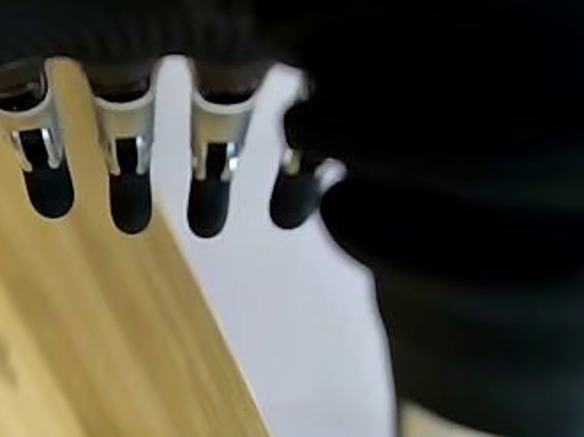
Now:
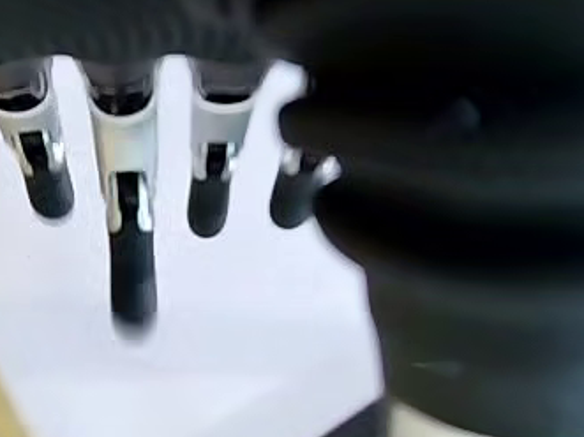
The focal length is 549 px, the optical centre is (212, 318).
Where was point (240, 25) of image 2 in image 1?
on the gripper
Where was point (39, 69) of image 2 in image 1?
on the gripper
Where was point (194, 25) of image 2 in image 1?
on the gripper
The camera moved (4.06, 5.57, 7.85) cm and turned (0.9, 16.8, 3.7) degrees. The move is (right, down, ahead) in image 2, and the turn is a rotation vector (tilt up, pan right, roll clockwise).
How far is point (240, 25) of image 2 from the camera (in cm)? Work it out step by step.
Match in image 1: it moves with the camera, so can't triangulate
Depth ≈ 5.8 cm
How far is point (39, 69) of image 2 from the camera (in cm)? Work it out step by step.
Match in image 1: it moves with the camera, so can't triangulate
Depth ≈ 9.7 cm
